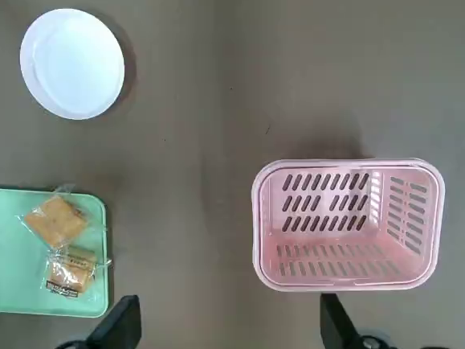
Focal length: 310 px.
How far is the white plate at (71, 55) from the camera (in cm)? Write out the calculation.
True span ≈ 18.6 cm
Opposite edges: (20, 64), (124, 64)
Span in pixels = 124 - 20 = 104 px
Distance = focal length × true span / span in pixels = 310 × 18.6 / 104 = 55.4 cm
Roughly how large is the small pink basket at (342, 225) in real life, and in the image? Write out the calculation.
True span ≈ 27.3 cm
Opposite edges: (254, 226), (440, 224)
Span in pixels = √((440 - 254)² + (226 - 224)²) = 186 px
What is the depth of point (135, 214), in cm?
61.4
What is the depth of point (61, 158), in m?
0.594
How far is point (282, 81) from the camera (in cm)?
55.8
